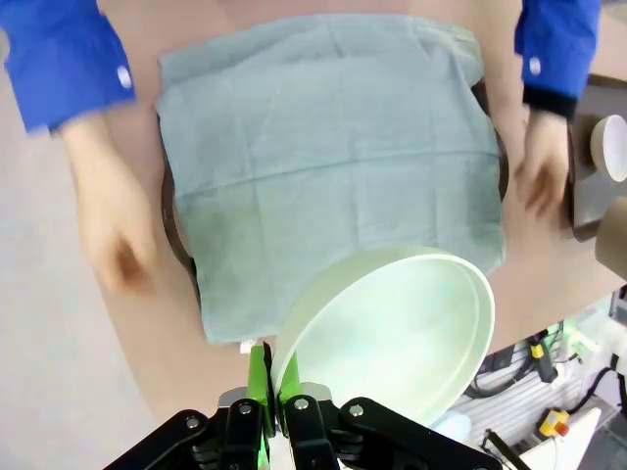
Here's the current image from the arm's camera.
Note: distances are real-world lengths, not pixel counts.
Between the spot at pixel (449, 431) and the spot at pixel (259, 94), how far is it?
Straight line: 0.748 m.
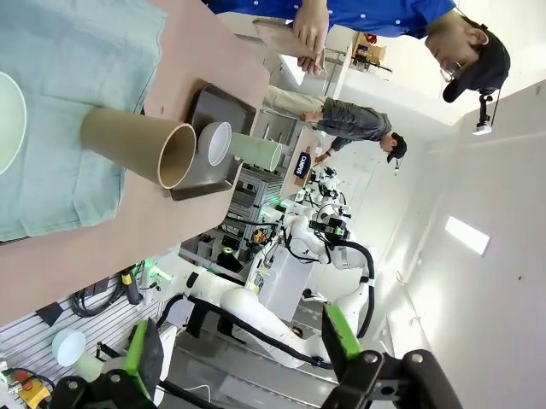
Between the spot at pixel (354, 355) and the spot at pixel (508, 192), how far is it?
Straight line: 2.749 m.
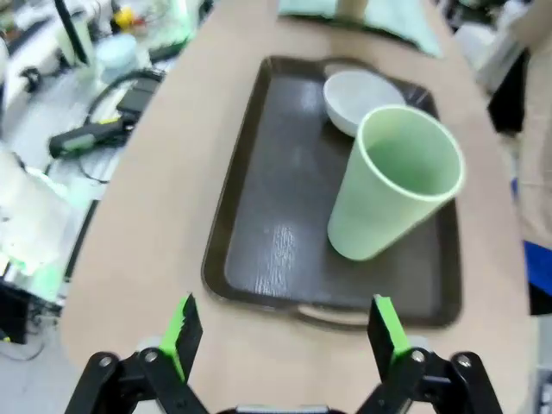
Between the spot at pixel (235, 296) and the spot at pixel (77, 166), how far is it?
Straight line: 0.478 m.
